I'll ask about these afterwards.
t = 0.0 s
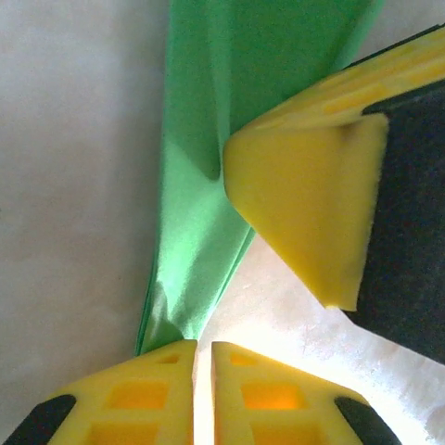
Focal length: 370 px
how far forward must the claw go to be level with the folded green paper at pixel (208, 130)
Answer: 0.5 in.
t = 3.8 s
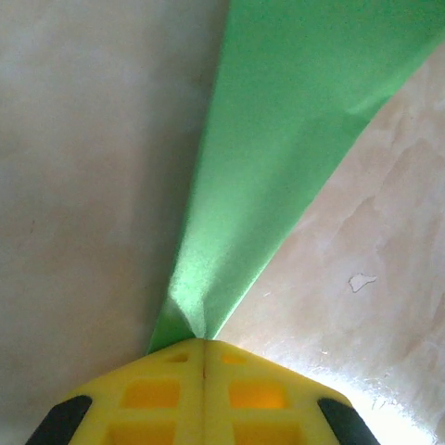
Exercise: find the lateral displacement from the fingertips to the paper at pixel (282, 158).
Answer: 0.8 in right.
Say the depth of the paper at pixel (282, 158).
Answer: 3.7 in.
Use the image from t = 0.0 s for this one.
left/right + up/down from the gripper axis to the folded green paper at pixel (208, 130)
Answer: 0.0 in right, 2.2 in up.
